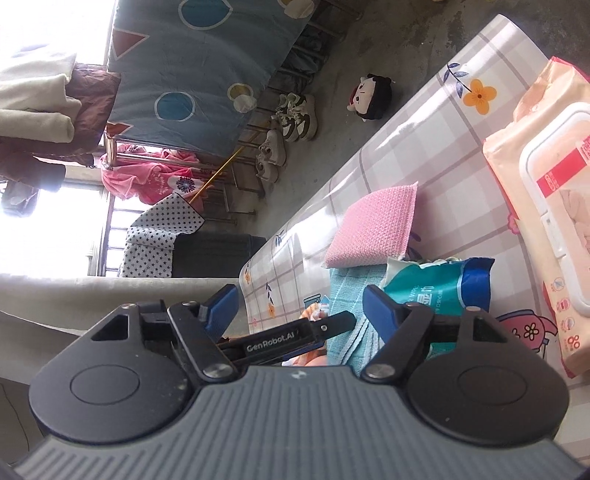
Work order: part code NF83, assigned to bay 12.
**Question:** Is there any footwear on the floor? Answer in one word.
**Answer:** Yes

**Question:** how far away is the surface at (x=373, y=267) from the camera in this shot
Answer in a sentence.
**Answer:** The distance between the lens and the surface at (x=373, y=267) is 26.7 cm.

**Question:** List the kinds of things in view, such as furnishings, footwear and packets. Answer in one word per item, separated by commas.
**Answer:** gripper, shoes, packets, tablecloth, clothes

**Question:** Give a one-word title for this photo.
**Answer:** Gripper

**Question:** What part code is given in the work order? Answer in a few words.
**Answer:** NF83

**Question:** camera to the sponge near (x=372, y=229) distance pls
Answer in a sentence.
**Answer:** The distance from the camera to the sponge near (x=372, y=229) is 25.7 cm.

